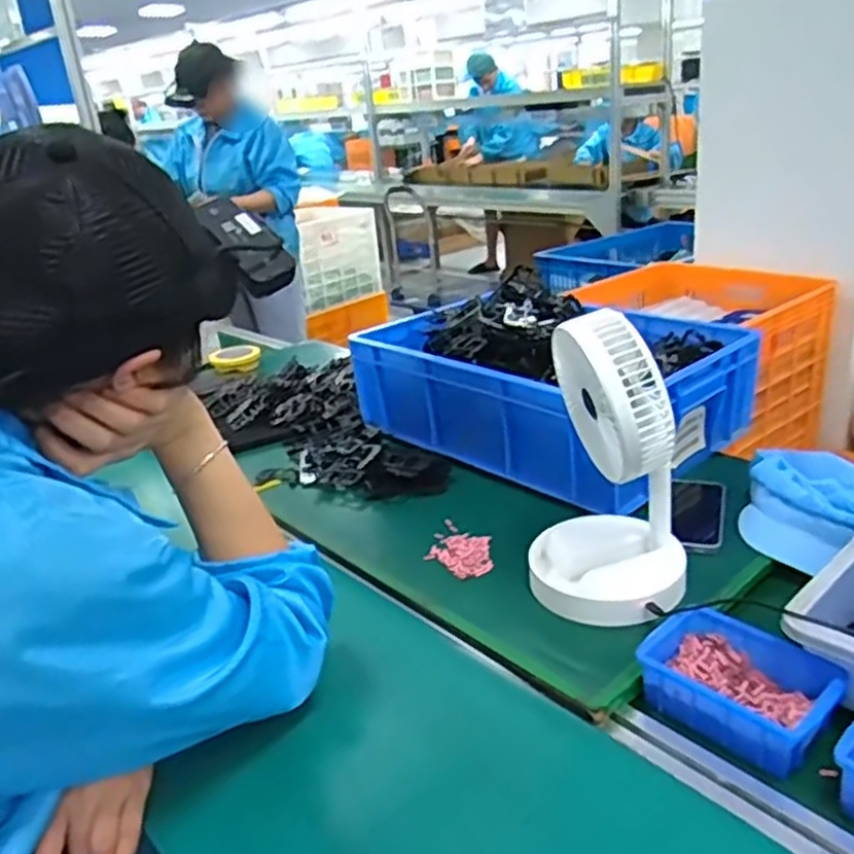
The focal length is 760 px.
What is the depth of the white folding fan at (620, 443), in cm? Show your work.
Edge pixels: (609, 308), (607, 627)
True size ≈ 30.9 cm
Apparent size = √((609 − 607)² + (627 − 308)²) = 319 px
Depth = focal length × true size / apparent size = 760 × 30.9 / 319 = 73.6 cm
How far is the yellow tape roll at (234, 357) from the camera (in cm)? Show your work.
Edge pixels: (208, 358), (261, 356)
True size ≈ 10.7 cm
Apparent size = √((261 − 208)² + (358 − 356)²) = 53 px
Depth = focal length × true size / apparent size = 760 × 10.7 / 53 = 153.4 cm
